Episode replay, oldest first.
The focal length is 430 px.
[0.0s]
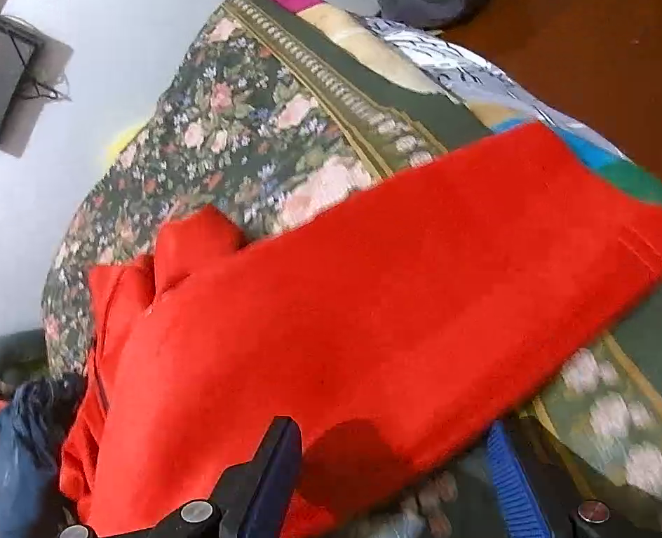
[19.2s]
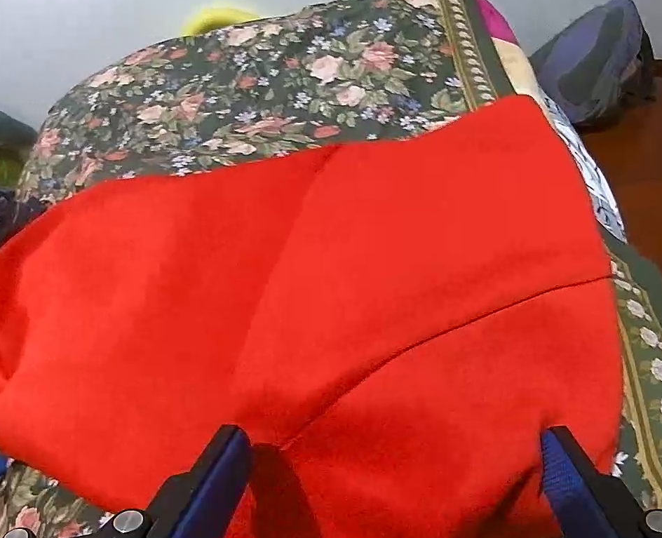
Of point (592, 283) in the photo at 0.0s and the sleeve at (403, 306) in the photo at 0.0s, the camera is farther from the sleeve at (403, 306) in the photo at 0.0s.
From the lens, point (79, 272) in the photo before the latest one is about 679 mm away.
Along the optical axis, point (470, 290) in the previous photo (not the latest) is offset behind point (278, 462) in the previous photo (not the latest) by 41 mm.
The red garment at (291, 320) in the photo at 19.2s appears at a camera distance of 159 mm.
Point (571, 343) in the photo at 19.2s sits 126 mm from the camera.
